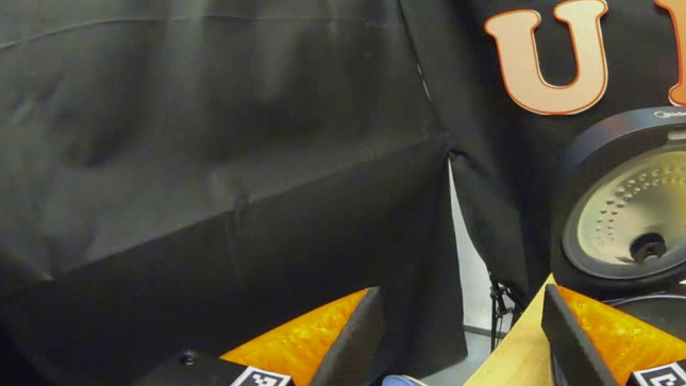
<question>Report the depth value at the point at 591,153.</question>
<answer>20.4 cm</answer>
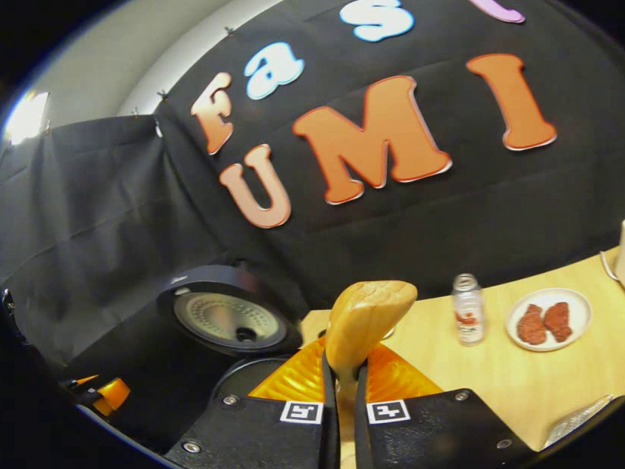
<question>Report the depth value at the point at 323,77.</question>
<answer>56.0 cm</answer>
